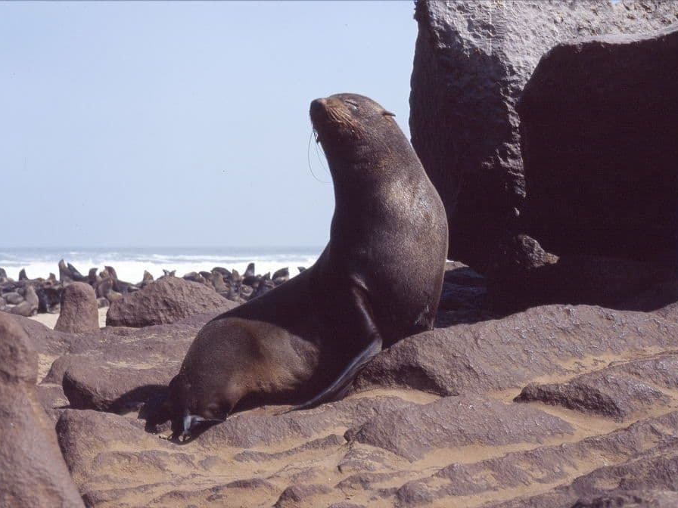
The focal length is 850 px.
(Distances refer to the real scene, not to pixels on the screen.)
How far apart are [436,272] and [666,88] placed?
2.25 meters

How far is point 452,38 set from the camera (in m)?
7.31

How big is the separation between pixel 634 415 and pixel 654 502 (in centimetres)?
141

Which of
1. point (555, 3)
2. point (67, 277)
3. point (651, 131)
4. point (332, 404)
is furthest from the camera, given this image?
point (67, 277)

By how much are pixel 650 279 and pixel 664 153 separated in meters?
0.96

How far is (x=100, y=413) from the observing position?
374cm

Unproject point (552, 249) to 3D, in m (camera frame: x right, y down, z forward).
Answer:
(1.84, -0.04, 7.34)

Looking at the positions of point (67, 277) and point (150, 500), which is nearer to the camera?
point (150, 500)

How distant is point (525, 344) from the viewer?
466 cm

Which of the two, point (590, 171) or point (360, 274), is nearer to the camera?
point (360, 274)

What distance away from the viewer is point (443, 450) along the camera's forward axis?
3560mm

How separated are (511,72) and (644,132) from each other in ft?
4.37

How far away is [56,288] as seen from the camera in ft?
51.5

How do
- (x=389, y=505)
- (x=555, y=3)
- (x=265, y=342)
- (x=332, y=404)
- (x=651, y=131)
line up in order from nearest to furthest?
(x=389, y=505), (x=332, y=404), (x=265, y=342), (x=651, y=131), (x=555, y=3)

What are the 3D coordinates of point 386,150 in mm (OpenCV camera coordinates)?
(311, -679, 5583)

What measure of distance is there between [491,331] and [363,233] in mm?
1056

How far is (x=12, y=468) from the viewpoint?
2357 millimetres

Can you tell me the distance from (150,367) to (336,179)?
5.92ft

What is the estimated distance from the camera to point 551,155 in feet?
22.4

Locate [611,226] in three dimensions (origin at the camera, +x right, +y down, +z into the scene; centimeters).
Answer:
(225, -23, 702)

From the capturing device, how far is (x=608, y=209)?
693cm

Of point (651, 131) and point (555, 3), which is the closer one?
point (651, 131)

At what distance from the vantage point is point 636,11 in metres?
8.35
